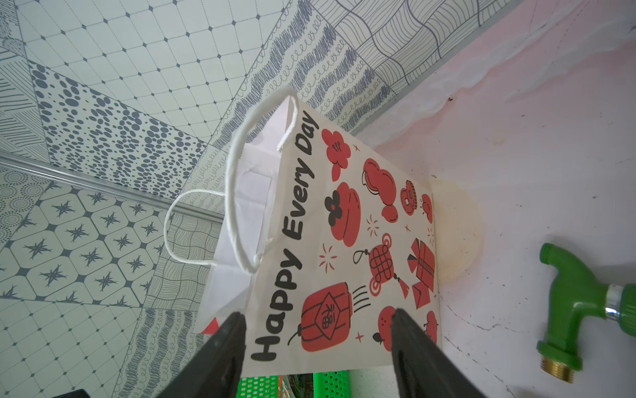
**Question:** Say how far the tool tip is from the green tap fitting at x=578, y=302. Roughly is fine.
**Answer:** 25 cm

